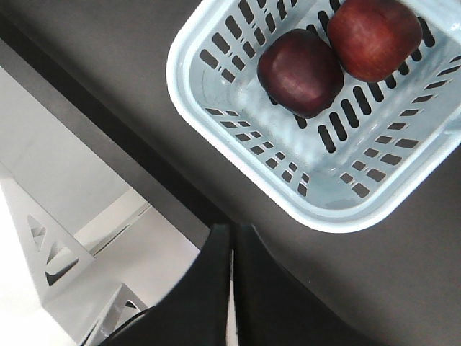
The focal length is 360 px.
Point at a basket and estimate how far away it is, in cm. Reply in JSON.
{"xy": [340, 169], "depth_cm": 37.9}
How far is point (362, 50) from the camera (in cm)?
32.1
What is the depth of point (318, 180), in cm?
36.2
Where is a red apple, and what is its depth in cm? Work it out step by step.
Position in the image: (300, 71)
Opposite edges: (272, 44), (331, 102)
Apparent size = √((331 − 272)² + (102 − 44)²) = 83 px
Real size ≈ 7.9 cm
Depth = focal length × real size / apparent size = 360 × 7.9 / 83 = 34.3 cm
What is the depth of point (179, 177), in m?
0.40
